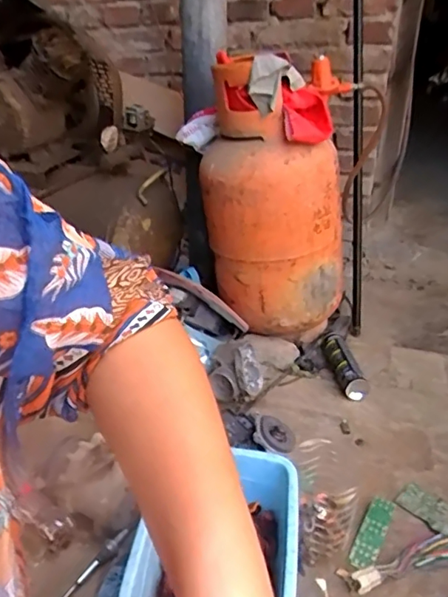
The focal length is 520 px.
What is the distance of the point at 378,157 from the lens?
1.520 m

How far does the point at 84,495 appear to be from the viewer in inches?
31.92

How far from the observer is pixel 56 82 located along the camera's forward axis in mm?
1177

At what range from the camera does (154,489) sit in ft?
0.852

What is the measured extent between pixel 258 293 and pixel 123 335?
89.4cm

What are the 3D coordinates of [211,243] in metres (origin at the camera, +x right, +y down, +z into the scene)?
(-0.029, -0.130, 1.234)

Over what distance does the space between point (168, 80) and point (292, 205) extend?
663 millimetres

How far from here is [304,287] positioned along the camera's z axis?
118.2 cm

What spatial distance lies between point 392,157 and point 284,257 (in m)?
0.626

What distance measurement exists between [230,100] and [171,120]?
0.492m

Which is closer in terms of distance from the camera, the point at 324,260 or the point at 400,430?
the point at 400,430

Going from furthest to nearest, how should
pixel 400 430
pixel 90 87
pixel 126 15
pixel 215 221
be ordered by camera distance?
pixel 126 15 > pixel 90 87 > pixel 215 221 > pixel 400 430

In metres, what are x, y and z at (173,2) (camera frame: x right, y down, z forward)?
(-0.135, -0.788, 1.391)

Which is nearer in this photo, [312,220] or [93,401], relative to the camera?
[93,401]

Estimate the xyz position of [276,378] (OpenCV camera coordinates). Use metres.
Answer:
(0.117, 0.182, 1.193)

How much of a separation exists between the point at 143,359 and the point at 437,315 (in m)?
1.235

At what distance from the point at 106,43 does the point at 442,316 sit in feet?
3.958

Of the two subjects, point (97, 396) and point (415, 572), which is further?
point (415, 572)

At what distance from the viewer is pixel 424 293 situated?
1.465 m

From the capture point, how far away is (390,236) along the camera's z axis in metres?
1.581

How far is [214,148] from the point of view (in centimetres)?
113.9

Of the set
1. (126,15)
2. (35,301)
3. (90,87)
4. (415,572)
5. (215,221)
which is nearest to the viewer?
(35,301)

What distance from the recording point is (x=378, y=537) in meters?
0.816
